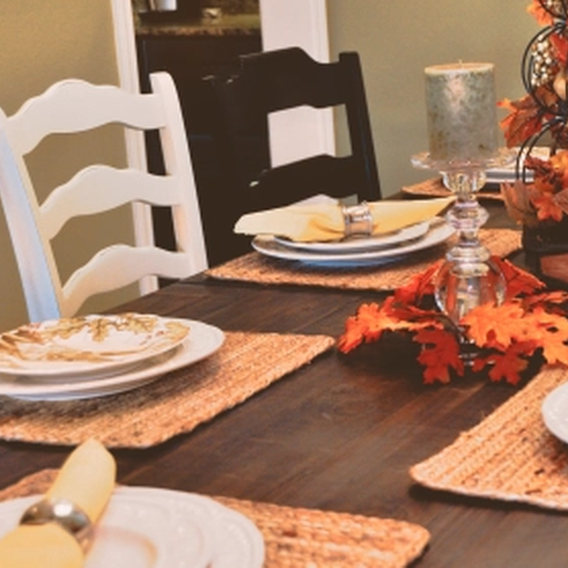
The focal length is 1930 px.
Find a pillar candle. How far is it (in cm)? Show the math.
Position in the image: (460, 111)
Edges: (458, 64), (464, 160)
Size in pixels = sqrt((464 - 458)^2 + (160 - 64)^2) = 96 px
Physical size ≈ 9.7 cm
Distance from the camera = focal length * physical size / size in pixels = 1930 * 9.7 / 96 = 195.0 cm
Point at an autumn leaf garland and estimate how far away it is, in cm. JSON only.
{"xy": [479, 325], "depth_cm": 195.1}
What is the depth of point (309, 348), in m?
2.021
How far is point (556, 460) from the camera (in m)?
1.691
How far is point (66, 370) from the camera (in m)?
1.879
